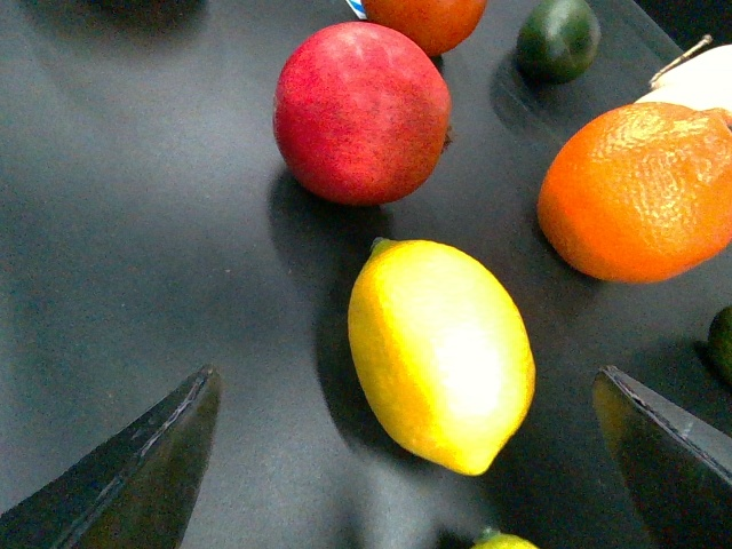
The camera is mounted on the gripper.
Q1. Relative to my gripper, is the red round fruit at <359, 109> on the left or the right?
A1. Left.

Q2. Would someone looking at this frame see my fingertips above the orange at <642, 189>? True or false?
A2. False.

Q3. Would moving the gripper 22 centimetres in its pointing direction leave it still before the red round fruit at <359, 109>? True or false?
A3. False

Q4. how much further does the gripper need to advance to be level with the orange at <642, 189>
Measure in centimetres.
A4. It's 12.3 centimetres.

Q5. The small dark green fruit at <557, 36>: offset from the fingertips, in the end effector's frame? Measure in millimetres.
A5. It's 124 millimetres to the right, 60 millimetres up and 281 millimetres forward in the gripper's frame.

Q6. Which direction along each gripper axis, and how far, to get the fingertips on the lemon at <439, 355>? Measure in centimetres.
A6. In the end effector's own frame, reaching the lemon at <439, 355> takes a move of 1.5 centimetres to the right, 2.0 centimetres down and 3.4 centimetres forward.

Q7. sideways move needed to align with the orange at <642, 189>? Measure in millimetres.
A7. About 117 millimetres to the right, I think.

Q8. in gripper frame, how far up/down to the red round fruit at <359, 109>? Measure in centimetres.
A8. The up/down offset of the red round fruit at <359, 109> from the tool axis, in the end effector's frame, is 4.1 centimetres up.

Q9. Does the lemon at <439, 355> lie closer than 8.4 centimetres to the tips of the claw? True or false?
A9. True

